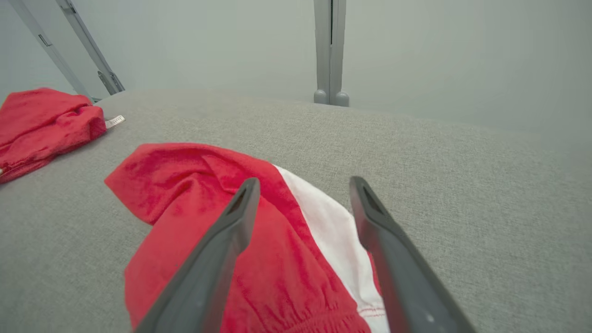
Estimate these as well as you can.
pixel (x=92, y=83) compared to pixel (x=141, y=160), nearer	pixel (x=141, y=160)
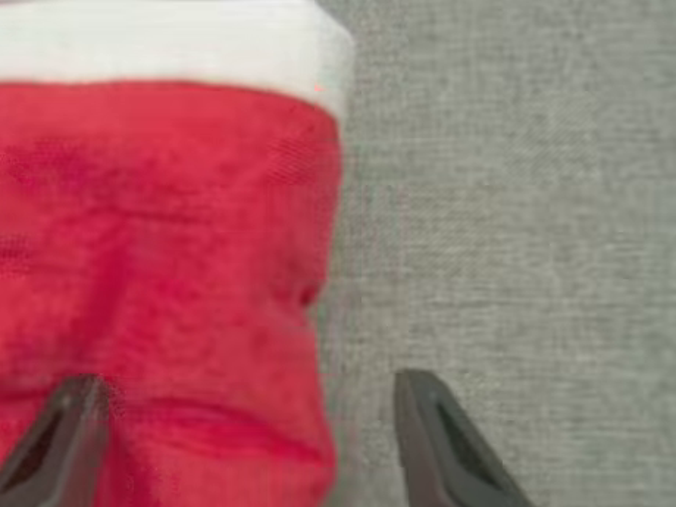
pixel (x=366, y=109) compared to pixel (x=224, y=155), nearer	pixel (x=224, y=155)
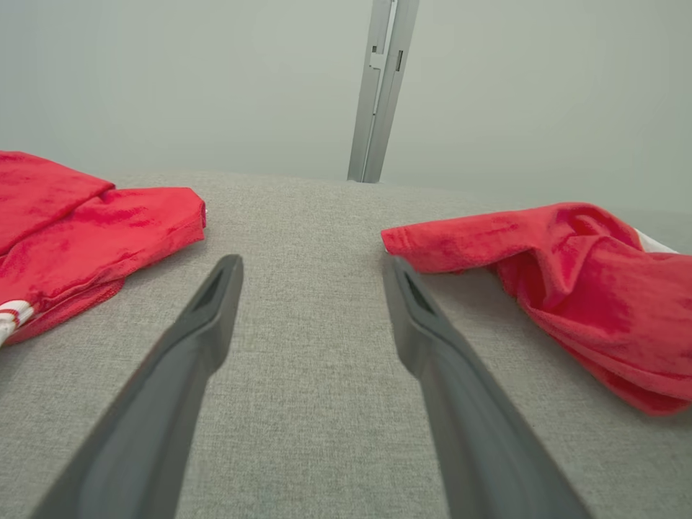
pixel (x=272, y=452) compared to pixel (x=435, y=161), nearer	pixel (x=272, y=452)
